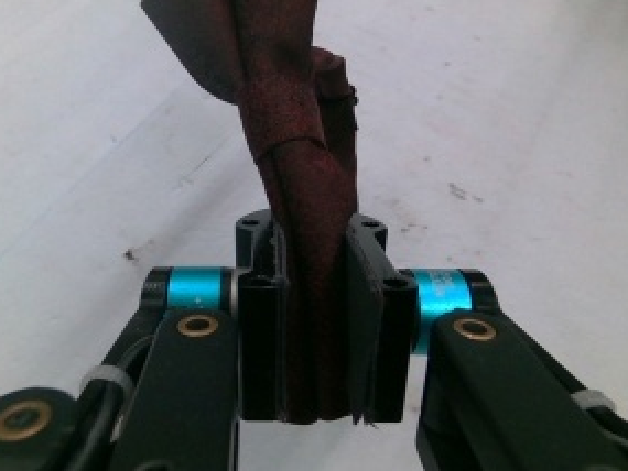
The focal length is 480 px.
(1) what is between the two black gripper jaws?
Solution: a dark maroon piece of fabric is between the jaws.
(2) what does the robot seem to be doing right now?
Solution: gripping and holding some folded fabric
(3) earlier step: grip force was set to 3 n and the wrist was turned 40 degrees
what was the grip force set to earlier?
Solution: 3 n
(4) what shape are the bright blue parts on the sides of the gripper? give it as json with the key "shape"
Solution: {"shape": "cylinder"}
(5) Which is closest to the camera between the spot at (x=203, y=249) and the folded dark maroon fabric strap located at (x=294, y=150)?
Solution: folded dark maroon fabric strap located at (x=294, y=150)
